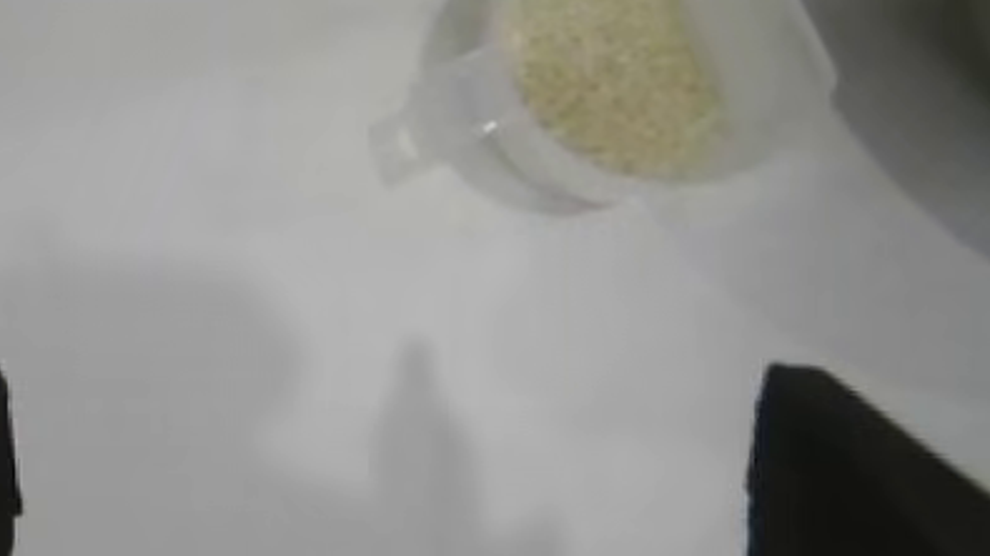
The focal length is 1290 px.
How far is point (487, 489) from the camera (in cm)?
30.4
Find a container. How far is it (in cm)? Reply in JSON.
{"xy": [755, 41], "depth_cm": 33.0}
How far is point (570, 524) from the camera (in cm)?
30.3
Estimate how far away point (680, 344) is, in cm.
31.4
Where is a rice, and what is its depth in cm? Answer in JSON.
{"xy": [610, 73], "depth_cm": 30.0}
